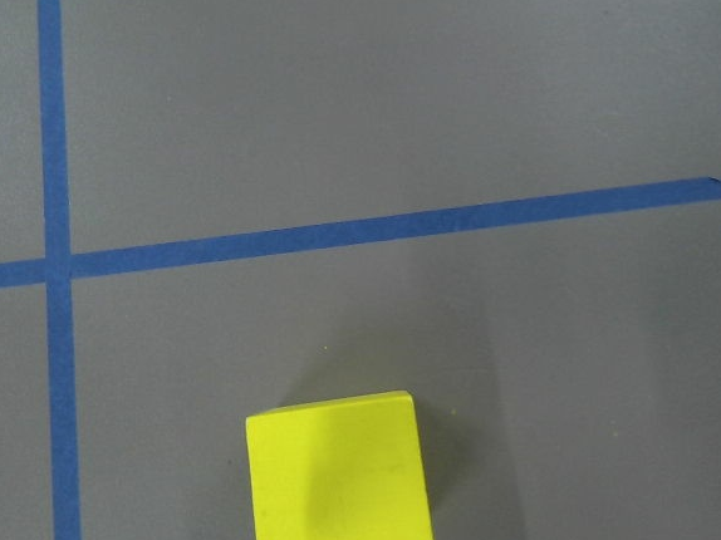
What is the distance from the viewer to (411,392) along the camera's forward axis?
8.87 inches

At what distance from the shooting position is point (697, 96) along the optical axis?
23.9 cm

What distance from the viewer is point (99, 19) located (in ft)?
0.839

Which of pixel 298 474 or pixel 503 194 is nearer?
pixel 298 474

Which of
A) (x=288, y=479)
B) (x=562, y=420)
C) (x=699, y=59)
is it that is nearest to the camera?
(x=288, y=479)

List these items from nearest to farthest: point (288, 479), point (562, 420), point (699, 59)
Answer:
point (288, 479)
point (562, 420)
point (699, 59)

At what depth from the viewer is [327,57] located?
0.815 ft

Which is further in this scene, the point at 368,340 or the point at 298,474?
the point at 368,340

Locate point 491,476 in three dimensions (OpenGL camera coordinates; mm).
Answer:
(50, -78, -219)

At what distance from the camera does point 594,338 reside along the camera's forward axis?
8.87 inches

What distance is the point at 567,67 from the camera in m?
0.243

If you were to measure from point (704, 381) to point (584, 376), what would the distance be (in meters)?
0.046

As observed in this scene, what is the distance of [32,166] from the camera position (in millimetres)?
246

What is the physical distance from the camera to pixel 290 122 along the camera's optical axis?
245 millimetres

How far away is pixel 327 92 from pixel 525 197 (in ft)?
0.307

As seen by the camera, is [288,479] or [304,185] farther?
[304,185]

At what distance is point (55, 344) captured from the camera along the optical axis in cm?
23.4

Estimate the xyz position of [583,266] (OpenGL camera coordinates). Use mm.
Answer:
(89, 1, -230)

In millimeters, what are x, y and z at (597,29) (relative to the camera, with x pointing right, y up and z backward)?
(101, 103, -245)

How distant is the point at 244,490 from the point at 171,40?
188mm

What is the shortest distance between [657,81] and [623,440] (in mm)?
148

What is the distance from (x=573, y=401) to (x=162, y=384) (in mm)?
159

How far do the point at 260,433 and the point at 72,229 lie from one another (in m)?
0.127
